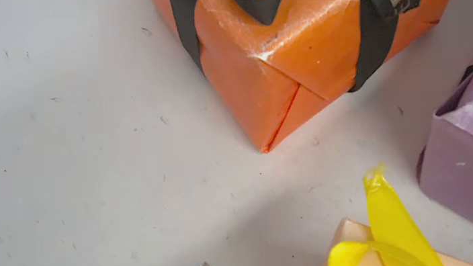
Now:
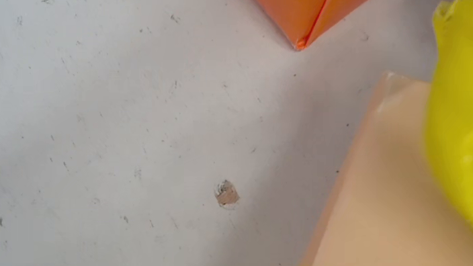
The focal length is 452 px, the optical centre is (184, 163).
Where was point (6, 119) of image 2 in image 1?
[24, 205]
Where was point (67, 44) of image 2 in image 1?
[74, 139]
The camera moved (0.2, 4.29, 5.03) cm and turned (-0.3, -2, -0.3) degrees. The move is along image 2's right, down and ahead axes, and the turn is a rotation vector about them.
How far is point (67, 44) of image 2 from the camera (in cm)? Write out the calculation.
In image 1: (74, 139)
Lens distortion: small, but non-square pixels can throw off triangulation
Depth: about 23.7 cm
